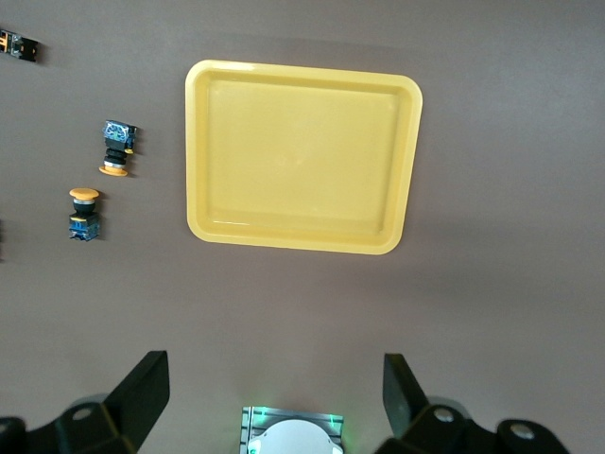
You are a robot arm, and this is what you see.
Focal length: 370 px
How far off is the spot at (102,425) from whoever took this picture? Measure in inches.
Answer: 4.0
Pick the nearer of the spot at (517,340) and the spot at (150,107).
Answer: spot at (150,107)
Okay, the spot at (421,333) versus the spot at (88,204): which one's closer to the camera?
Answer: spot at (88,204)
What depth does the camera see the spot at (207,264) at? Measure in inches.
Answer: 24.3
